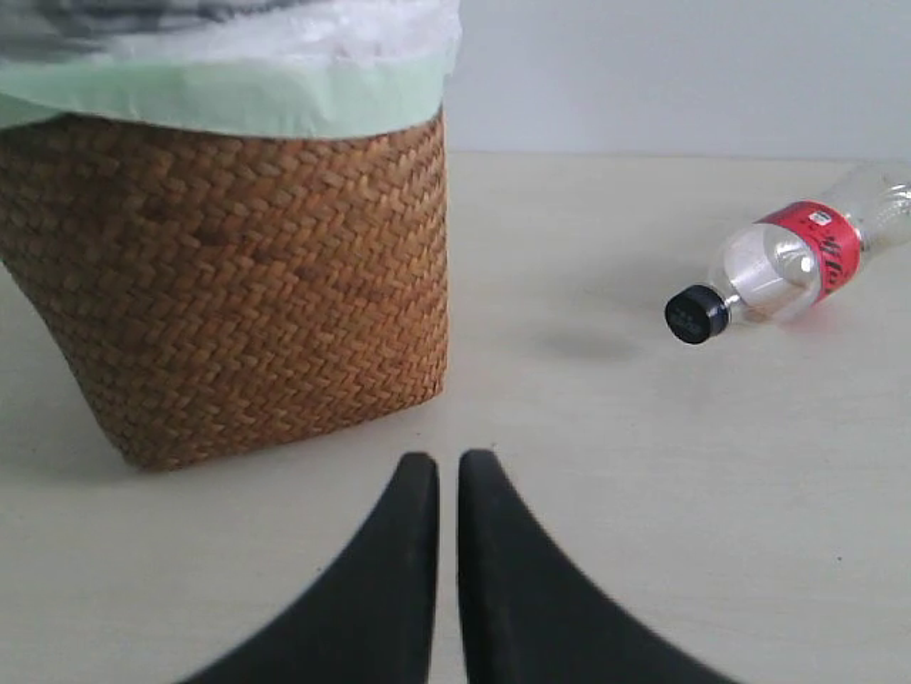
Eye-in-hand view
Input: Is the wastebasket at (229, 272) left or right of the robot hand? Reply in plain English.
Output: To reach the wastebasket at (229, 272), the hand has to go left.
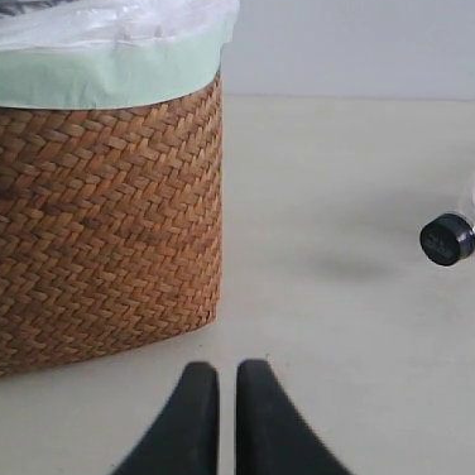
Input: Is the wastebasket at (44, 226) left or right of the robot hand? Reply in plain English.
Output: To reach the wastebasket at (44, 226), the hand has to go left.
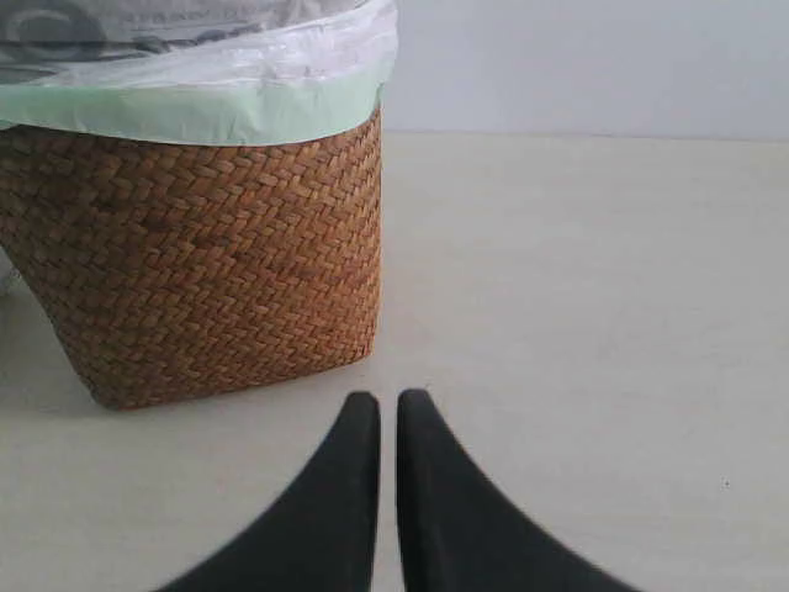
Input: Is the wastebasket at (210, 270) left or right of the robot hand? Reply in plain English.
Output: To reach the wastebasket at (210, 270), the hand has to go left.
